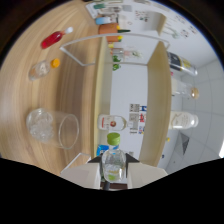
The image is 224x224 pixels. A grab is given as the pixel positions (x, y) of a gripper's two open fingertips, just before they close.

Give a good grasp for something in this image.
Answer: [[46, 57], [49, 75]]

